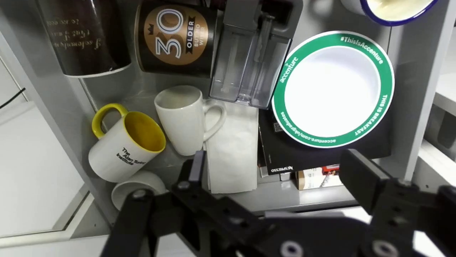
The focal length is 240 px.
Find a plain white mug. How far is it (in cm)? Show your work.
Pixel: (144, 180)
Edge pixels: (111, 197), (160, 178)
Size in pixels = √((160 - 111)² + (197 - 178)²) = 53 px
True size ≈ 9.3 cm
Distance = focal length × true size / size in pixels = 240 × 9.3 / 53 = 42.1 cm
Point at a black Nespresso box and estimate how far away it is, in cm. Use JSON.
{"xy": [290, 156], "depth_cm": 42.3}
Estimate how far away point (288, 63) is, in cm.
33.7
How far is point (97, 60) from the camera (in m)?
0.295
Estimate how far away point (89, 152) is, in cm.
39.9
